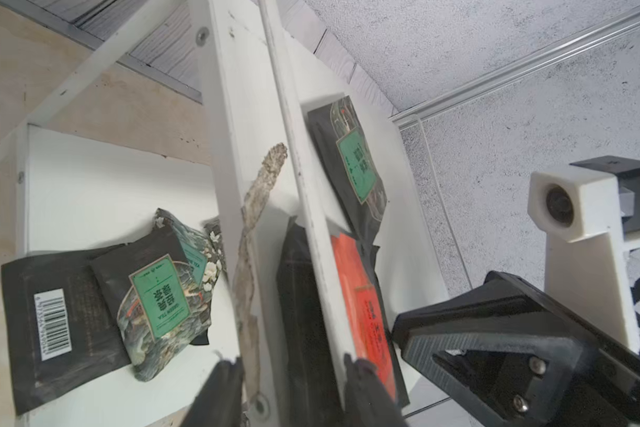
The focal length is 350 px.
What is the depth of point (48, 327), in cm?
20.6
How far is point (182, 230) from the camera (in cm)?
30.6
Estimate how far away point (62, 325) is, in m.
0.212
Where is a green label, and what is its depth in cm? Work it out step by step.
Position in the image: (155, 280)
Edge pixels: (149, 265), (174, 327)
Size in the image = √((174 − 149)² + (327 − 265)²) = 67 px
True size ≈ 4.9 cm
Depth = focal length × true size ÷ size in the image = 350 × 4.9 ÷ 67 = 25.6 cm
